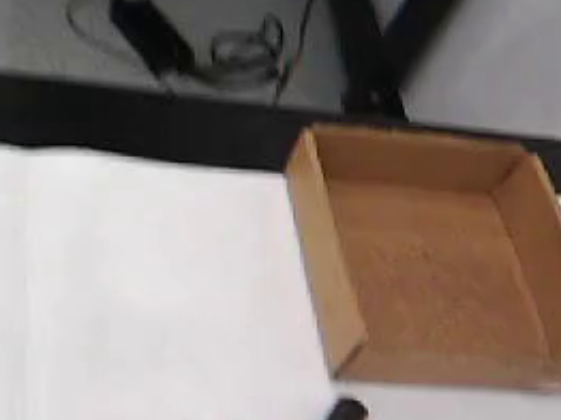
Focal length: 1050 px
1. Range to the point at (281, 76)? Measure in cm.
It's roughly 186.0 centimetres from the lens.
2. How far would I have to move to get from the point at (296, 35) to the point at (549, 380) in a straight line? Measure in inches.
Around 56.0 inches, point to point.
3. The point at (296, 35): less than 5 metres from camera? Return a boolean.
true
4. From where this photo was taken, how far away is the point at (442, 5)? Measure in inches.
About 67.2 inches.
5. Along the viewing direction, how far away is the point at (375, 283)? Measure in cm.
I'd estimate 61.4 centimetres.
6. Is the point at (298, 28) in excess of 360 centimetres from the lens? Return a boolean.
false
